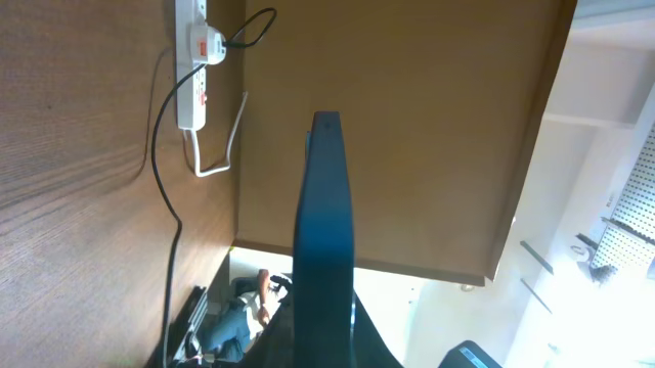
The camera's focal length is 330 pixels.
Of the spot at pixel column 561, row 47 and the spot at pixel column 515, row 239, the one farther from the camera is the spot at pixel column 515, row 239.
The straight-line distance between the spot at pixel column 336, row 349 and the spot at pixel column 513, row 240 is 114 inches.
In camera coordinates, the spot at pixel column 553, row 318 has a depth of 94 inches.
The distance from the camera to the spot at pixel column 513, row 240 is 101 inches.
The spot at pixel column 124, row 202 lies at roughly 15 inches from the camera.
